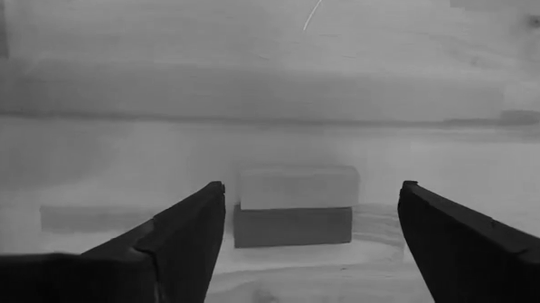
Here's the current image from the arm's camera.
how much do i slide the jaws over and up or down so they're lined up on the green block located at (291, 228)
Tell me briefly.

Needs 0.7 centimetres left and 5.7 centimetres down to point at the green block located at (291, 228).

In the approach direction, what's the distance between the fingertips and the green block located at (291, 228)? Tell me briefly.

About 5.7 centimetres, forward only.

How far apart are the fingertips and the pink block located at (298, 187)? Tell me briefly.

approx 8.0 centimetres

